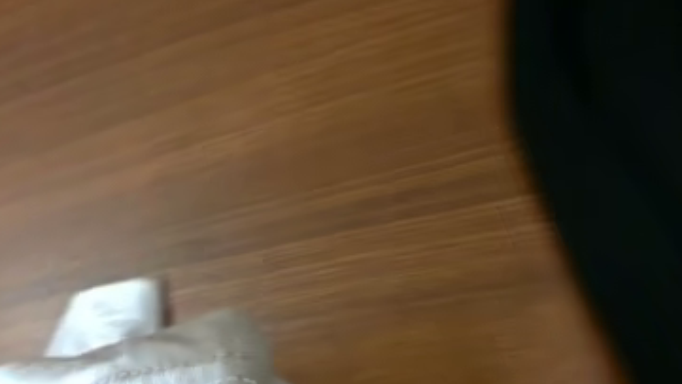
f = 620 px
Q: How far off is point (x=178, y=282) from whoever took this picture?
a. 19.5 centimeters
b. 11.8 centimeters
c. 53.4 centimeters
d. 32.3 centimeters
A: d. 32.3 centimeters
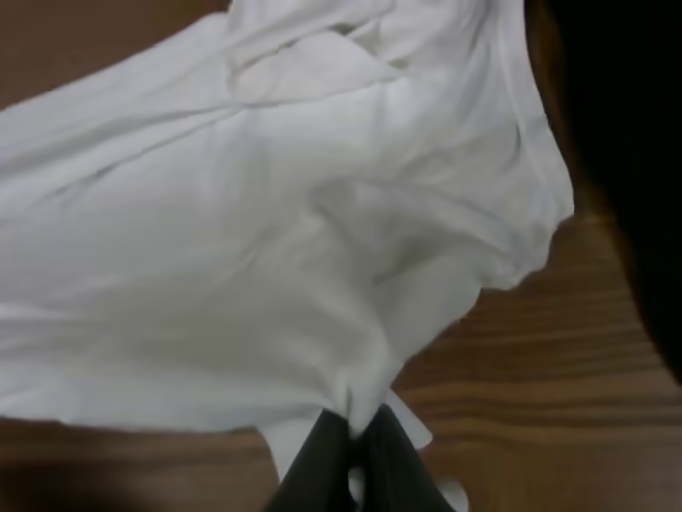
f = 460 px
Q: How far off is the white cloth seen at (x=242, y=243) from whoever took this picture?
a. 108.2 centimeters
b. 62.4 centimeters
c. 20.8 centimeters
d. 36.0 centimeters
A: d. 36.0 centimeters
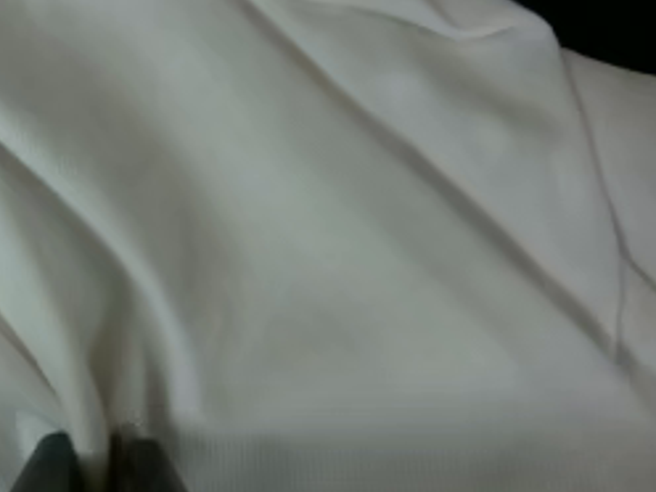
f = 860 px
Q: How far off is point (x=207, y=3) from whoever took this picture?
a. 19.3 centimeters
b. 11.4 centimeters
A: b. 11.4 centimeters
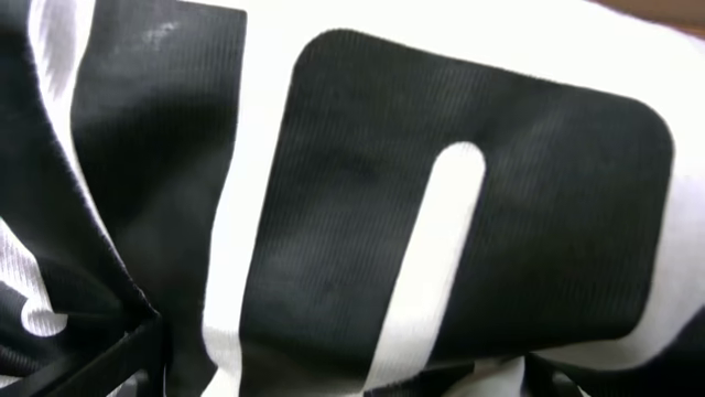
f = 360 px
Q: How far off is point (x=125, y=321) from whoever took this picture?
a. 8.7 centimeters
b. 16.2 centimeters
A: a. 8.7 centimeters
